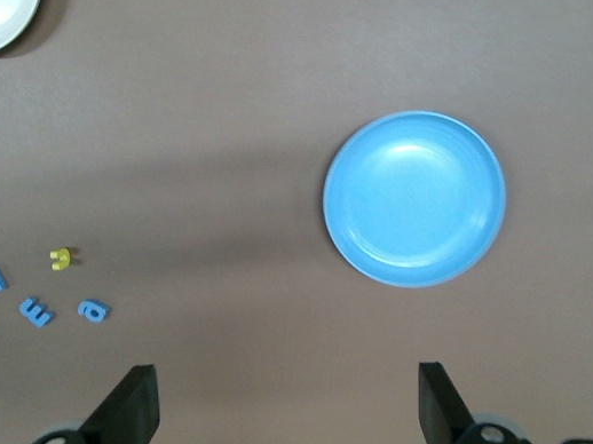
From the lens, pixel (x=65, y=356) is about 59.6 cm away.
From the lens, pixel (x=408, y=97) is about 47.5 cm away.
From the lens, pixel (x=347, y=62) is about 47.0 cm away.
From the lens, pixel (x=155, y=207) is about 53.1 cm away.
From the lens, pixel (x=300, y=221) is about 52.2 cm away.
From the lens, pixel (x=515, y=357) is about 54.6 cm away.
